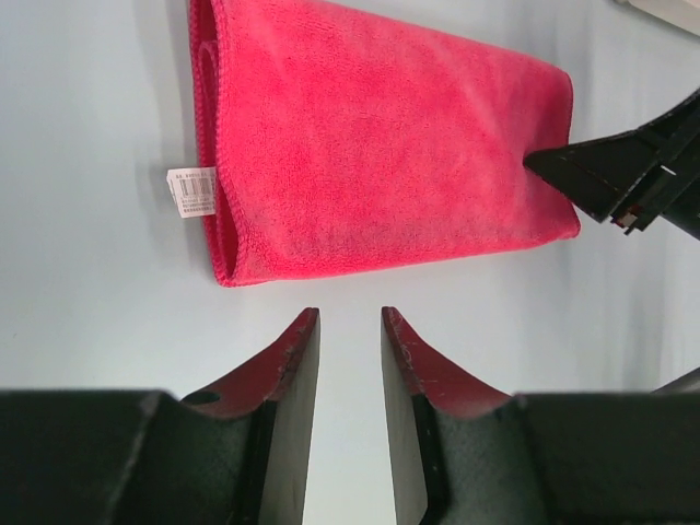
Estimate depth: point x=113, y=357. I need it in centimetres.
about 21.3 cm
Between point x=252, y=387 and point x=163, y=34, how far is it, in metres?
about 0.205 m
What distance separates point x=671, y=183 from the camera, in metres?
about 0.291 m
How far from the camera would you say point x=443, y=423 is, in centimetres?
about 4.7 cm
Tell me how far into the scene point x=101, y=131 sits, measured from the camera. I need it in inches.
about 7.9 in
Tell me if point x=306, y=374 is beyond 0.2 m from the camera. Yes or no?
no
